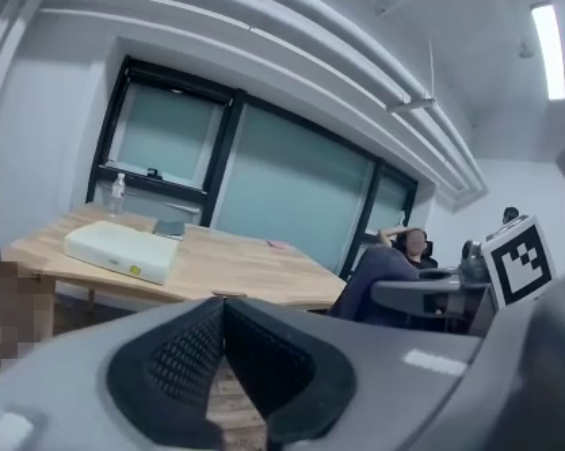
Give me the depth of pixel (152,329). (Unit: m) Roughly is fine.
The camera is 0.07 m from pixel (152,329).
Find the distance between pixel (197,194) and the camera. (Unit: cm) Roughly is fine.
Approximately 146 cm.
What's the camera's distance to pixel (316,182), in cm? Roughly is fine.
204 cm.
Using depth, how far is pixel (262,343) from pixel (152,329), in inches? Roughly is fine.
2 in
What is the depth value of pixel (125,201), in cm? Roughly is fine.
Its depth is about 125 cm.
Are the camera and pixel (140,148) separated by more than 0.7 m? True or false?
true
